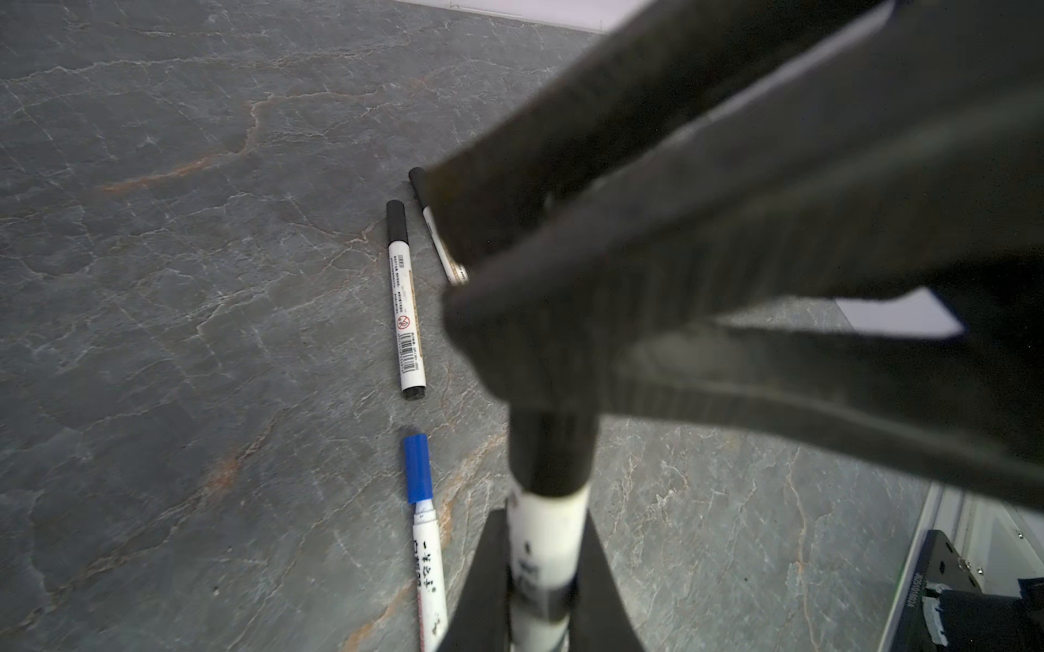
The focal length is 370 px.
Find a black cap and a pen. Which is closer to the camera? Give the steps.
Black cap: pixel (393, 209), depth ≈ 26.7 cm
Pen: pixel (404, 300), depth ≈ 24.1 cm
Comparison: 24.1 < 26.7
Answer: pen
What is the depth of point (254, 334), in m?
0.21
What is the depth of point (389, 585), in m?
0.19
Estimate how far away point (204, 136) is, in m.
0.24
